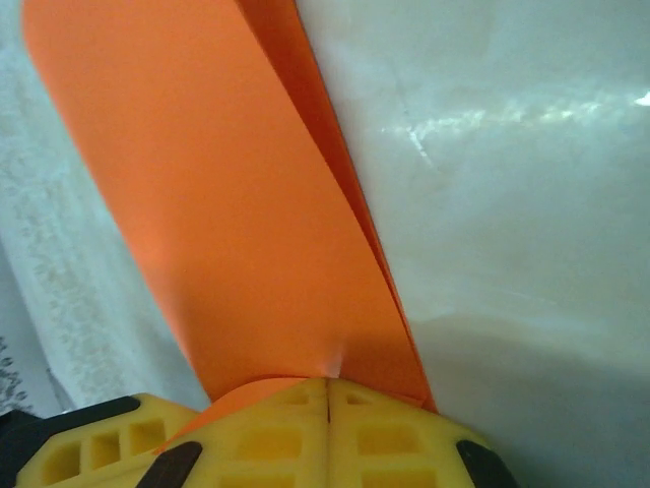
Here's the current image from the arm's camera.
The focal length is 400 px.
The depth of point x=278, y=354 exceeds that of point x=346, y=431 by 3 cm.
In this image, the depth of the paper at x=235, y=214 is roughly 9 cm.
Given point x=616, y=277 and point x=203, y=253, the farther one from the lens is point x=203, y=253.
